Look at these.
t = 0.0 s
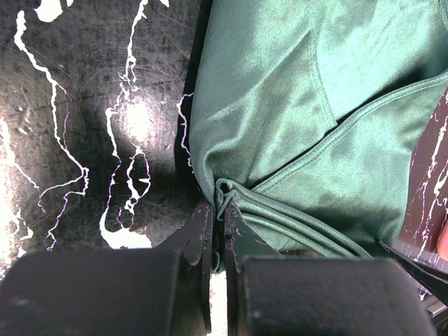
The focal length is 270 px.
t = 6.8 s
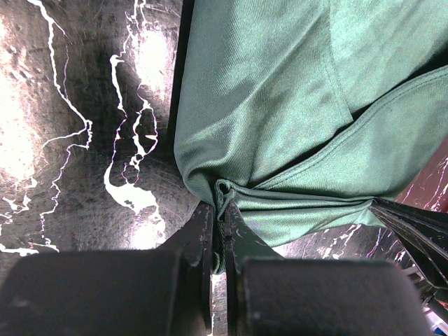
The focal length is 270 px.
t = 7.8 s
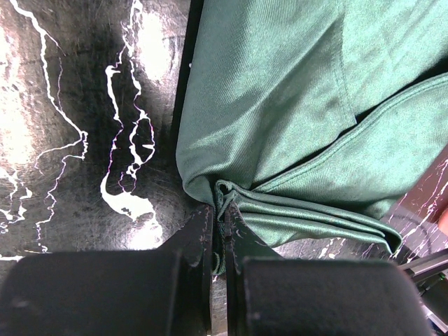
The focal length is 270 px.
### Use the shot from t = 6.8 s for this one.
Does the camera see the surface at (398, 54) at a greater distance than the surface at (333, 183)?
No.

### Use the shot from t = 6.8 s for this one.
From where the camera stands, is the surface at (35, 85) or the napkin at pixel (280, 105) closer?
It looks like the surface at (35, 85) is nearer.

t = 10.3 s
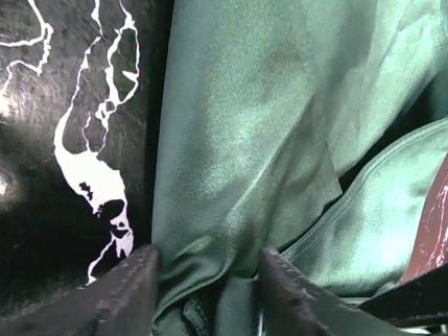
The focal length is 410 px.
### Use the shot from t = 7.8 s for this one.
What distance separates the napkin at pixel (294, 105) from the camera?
It's about 15.0 centimetres away.

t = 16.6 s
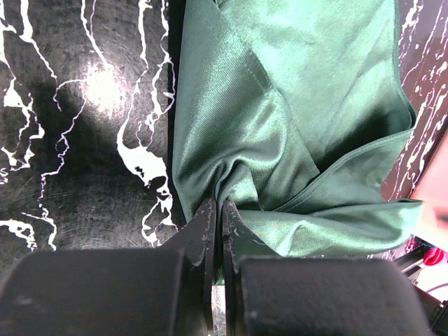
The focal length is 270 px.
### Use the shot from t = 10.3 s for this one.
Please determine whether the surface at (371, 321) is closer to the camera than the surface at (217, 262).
Yes.

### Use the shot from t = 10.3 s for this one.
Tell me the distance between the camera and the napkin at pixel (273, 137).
The napkin at pixel (273, 137) sits about 16.5 centimetres away.

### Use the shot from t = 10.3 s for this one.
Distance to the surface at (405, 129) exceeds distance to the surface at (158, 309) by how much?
By about 11.2 centimetres.

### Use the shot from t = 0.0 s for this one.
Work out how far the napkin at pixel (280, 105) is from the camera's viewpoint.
16.9 centimetres, roughly.

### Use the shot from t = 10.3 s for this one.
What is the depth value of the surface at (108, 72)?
It's 12.5 centimetres away.

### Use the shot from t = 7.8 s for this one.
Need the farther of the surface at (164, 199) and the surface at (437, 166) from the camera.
Looks like the surface at (437, 166).

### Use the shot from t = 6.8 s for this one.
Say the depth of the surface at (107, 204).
It's 13.8 centimetres away.

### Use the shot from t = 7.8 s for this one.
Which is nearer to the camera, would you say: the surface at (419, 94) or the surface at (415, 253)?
The surface at (419, 94) is nearer the lens.

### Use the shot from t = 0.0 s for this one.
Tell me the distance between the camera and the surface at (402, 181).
Roughly 25.0 centimetres from the viewpoint.

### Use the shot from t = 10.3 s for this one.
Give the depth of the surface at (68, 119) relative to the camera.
Looks like 12.0 centimetres.

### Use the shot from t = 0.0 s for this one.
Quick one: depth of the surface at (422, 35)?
It's about 21.9 centimetres away.

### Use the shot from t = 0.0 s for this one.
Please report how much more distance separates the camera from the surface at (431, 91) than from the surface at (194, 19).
That's about 10.2 centimetres.

